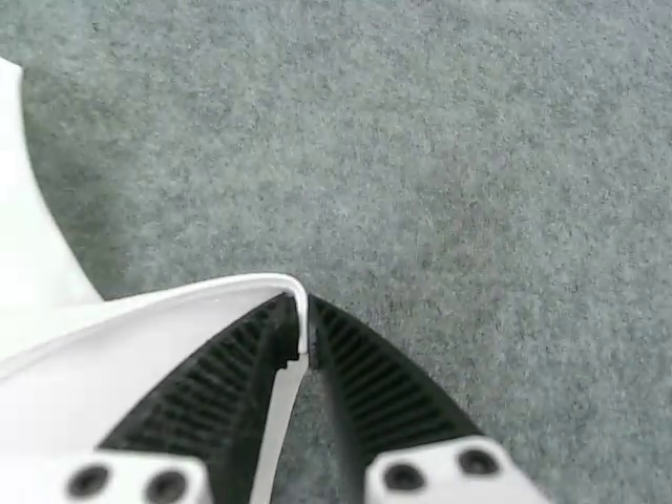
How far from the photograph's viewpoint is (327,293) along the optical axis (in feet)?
0.582

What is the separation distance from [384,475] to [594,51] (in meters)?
0.276

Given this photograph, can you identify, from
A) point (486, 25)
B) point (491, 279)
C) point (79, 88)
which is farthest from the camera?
point (486, 25)

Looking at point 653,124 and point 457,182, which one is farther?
point 653,124

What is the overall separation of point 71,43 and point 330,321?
0.478 ft

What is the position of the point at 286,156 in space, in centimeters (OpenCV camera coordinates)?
(-1.7, -3.5, 18.9)

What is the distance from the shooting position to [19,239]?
14.9 cm

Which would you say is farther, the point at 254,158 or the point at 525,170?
the point at 525,170

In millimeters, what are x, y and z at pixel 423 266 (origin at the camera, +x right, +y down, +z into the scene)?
(38, 8, 193)

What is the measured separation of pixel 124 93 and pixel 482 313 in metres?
0.163

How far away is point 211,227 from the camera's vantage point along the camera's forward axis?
172 millimetres

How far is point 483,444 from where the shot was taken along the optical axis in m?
0.079

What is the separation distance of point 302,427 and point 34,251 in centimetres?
10.3

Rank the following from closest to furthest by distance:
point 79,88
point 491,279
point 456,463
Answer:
point 456,463 < point 79,88 < point 491,279

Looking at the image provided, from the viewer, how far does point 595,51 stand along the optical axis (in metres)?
0.265

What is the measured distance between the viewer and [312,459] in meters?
0.160

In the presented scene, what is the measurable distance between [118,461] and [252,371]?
0.109 ft

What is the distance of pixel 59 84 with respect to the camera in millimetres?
171

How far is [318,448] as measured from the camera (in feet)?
0.528

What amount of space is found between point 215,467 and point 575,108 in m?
0.247

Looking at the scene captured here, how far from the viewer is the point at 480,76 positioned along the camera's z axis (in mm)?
233

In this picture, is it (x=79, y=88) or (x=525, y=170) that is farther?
(x=525, y=170)

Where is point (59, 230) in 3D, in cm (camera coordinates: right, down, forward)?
(-8.8, -0.5, 15.6)
